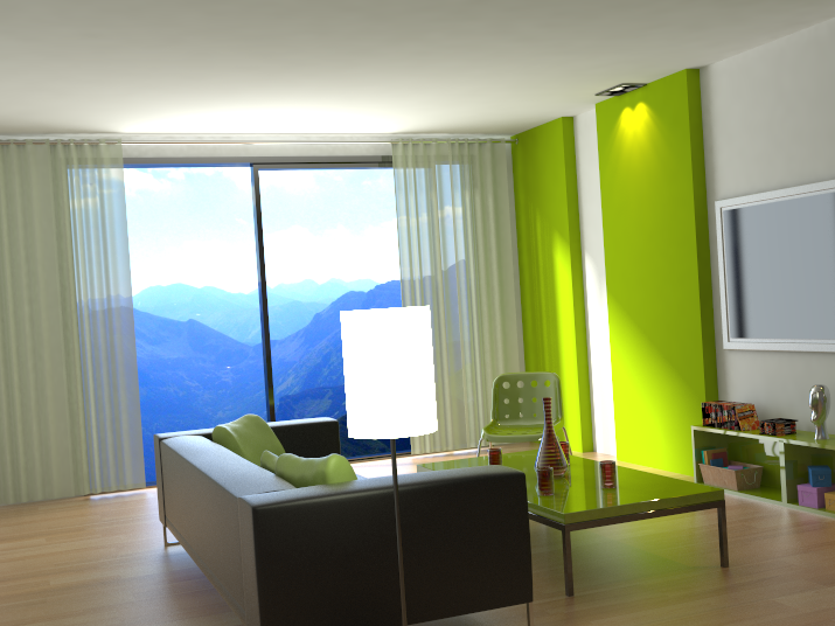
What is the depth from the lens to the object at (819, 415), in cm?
562.9
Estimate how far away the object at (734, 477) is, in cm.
632.2
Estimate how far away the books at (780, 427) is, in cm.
591.8
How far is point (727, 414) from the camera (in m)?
6.223
